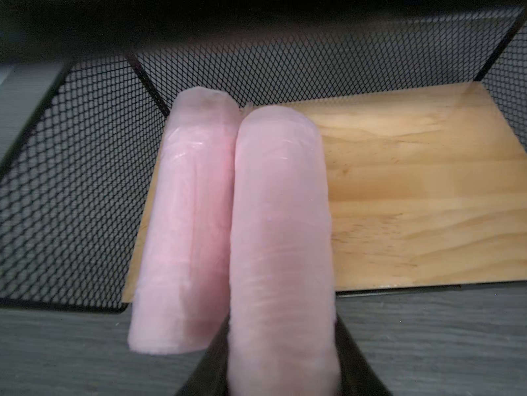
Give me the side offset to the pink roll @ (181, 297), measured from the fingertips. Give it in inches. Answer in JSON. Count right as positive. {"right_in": -1.6}
